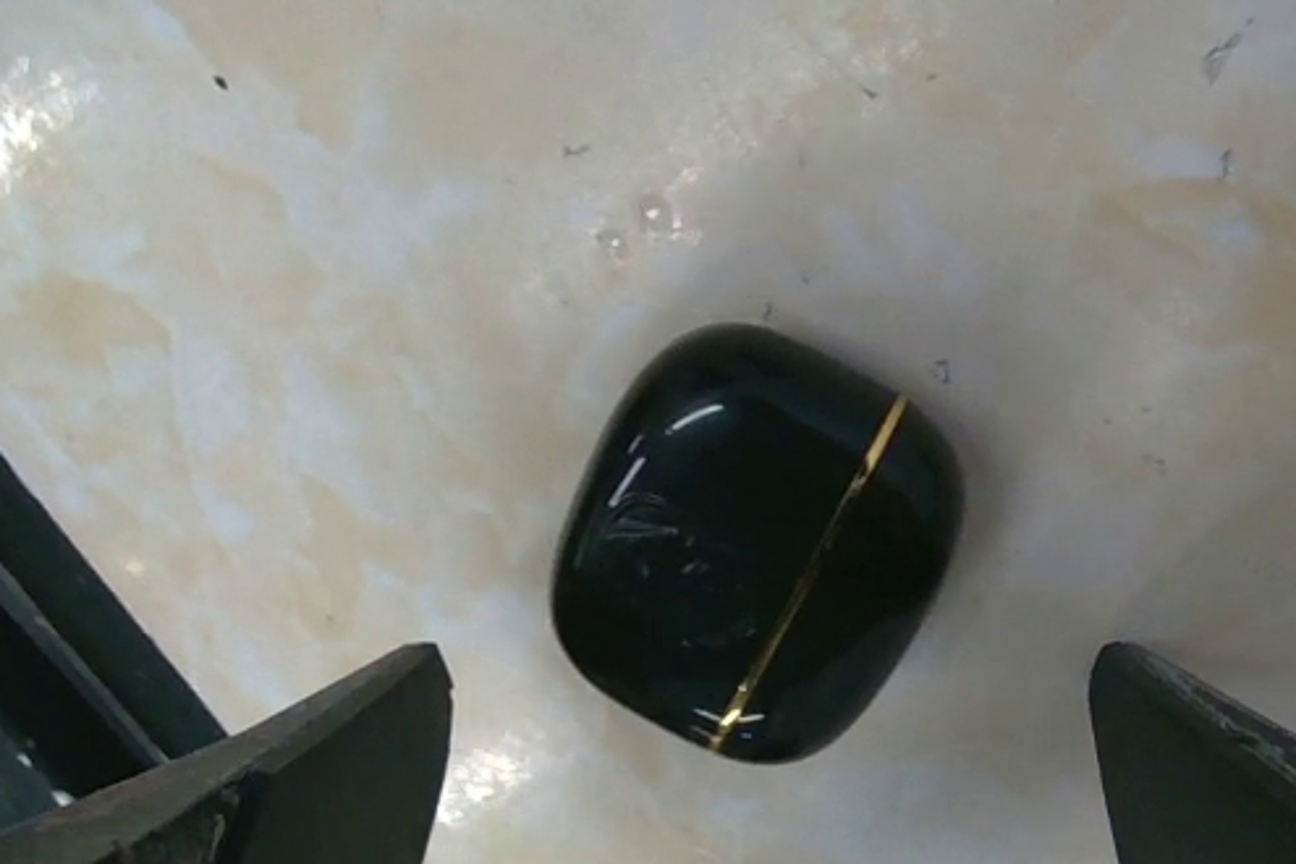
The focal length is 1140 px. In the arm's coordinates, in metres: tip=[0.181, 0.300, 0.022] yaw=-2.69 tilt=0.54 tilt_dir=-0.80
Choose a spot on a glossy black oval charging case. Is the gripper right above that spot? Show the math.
Glossy black oval charging case: pixel (763, 522)
Spot straight below the gripper: (769, 671)
Offset right in the picture: about 0.001 m
Offset up in the picture: about 0.025 m
Picture right, in the arm's axes = (cos(yaw), sin(yaw)) = (cos(-2.69), sin(-2.69)) = (-0.900, -0.436)
Picture up, in the arm's axes = (-sin(yaw), cos(yaw)) = (0.436, -0.900)
Move = offset right * picture right + offset up * picture up = 0.001 * (-0.900, -0.436) + 0.025 * (0.436, -0.900) = (0.010, -0.023) m
Goal = tip + move = (0.181, 0.300) + (0.010, -0.023) = (0.191, 0.277) m
Distance to move = sqrt(0.010^2 + (-0.023)^2) = 0.025 m
Lined up (within 0.02 m)? 0.025 >= 0.02, so no
